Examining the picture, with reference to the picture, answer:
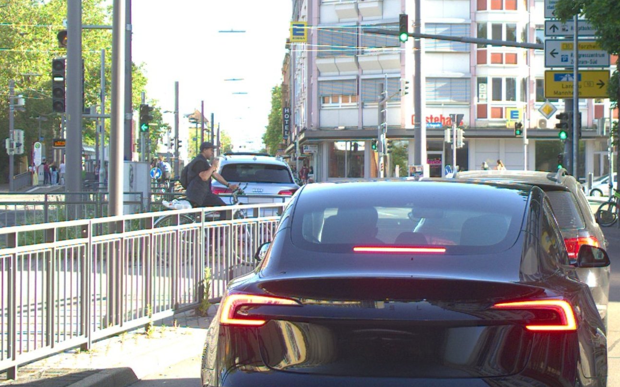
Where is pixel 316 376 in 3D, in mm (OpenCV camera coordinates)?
(29, 761, 6903)

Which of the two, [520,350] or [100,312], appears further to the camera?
[100,312]

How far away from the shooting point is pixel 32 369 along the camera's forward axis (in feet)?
36.0

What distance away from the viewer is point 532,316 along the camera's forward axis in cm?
694

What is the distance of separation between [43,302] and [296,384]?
4119 mm

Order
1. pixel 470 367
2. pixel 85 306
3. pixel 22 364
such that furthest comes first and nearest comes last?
pixel 85 306, pixel 22 364, pixel 470 367

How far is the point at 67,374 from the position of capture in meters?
10.8

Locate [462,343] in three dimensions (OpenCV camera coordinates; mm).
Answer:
(630, 619, 6828)

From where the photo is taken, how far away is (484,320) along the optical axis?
6.87 meters

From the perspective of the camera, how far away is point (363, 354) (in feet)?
22.6

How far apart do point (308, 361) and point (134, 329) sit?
5.52m

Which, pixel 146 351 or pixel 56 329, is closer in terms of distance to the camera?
pixel 56 329

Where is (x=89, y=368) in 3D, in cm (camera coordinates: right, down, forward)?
(-148, 117, 1110)

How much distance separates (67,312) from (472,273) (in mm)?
4840

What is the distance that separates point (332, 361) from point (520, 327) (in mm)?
793

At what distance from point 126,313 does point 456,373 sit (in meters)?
5.93

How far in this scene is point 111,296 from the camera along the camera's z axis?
12.0 m

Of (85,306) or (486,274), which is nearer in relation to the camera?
(486,274)

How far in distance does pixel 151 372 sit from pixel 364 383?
4.67 m

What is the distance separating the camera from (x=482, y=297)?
22.2 feet

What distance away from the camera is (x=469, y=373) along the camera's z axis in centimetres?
686

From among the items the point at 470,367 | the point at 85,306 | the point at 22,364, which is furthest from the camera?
the point at 85,306

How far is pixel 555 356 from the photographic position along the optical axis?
686cm
